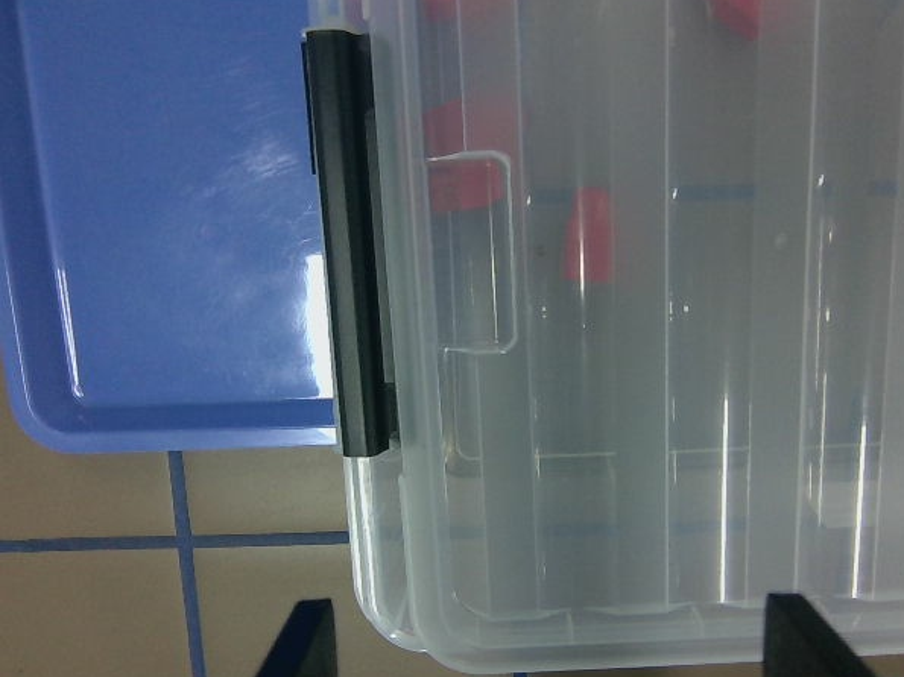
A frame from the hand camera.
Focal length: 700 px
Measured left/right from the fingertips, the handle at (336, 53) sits 0.07 m left.
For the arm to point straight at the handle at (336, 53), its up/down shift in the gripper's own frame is 0.16 m up.
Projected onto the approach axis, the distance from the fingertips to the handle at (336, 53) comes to 0.14 m.
